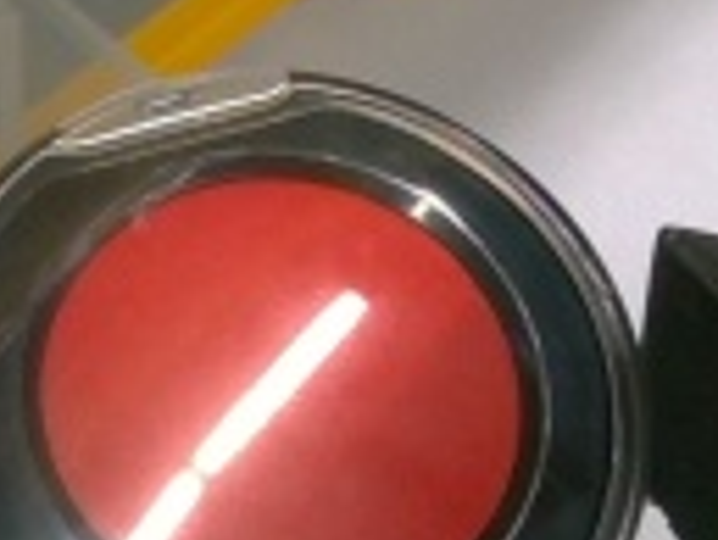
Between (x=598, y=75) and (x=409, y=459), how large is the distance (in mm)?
231

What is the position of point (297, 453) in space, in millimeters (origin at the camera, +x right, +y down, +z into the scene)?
(-5, 13, 87)

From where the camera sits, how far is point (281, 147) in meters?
0.10

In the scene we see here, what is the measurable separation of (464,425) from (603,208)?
20.3 cm

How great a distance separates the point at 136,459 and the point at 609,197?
0.712 ft

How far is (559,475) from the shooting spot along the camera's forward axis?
0.09 m

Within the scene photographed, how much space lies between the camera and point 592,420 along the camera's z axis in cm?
9.2

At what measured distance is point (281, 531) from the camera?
0.08m

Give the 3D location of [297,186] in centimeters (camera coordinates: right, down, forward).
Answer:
(-0.5, -0.7, 9.6)

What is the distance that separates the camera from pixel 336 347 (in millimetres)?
91

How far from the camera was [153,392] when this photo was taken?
0.286 ft

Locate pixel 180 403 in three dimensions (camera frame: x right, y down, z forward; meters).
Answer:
(-0.013, 0.010, 0.087)

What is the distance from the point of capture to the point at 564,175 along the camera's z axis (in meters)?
0.29

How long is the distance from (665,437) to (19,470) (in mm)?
49

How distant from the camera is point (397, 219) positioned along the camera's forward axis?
0.315 feet

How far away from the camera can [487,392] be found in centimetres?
9.1
